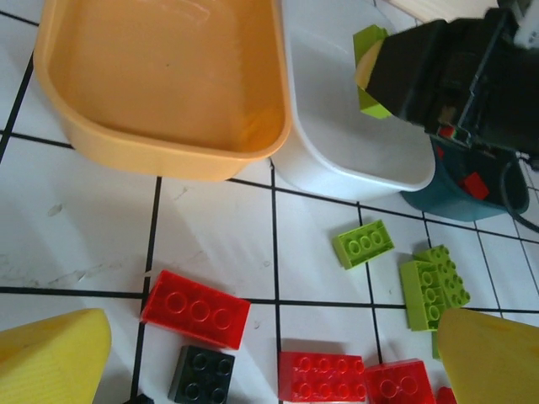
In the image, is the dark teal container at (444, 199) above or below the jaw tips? In the image, the dark teal container at (444, 199) is above the jaw tips.
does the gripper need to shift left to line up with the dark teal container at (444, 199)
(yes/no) No.
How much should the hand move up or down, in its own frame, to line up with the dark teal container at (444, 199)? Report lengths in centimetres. It's 7.7cm down.
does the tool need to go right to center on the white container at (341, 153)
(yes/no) Yes.
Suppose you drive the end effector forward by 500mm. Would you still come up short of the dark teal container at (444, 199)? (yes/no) No.
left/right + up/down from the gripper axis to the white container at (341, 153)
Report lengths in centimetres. Move the gripper 7.6cm right and 3.9cm down.
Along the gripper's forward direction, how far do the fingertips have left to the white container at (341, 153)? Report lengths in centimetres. Close to 27.7cm.
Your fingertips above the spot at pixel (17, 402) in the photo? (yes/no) Yes.
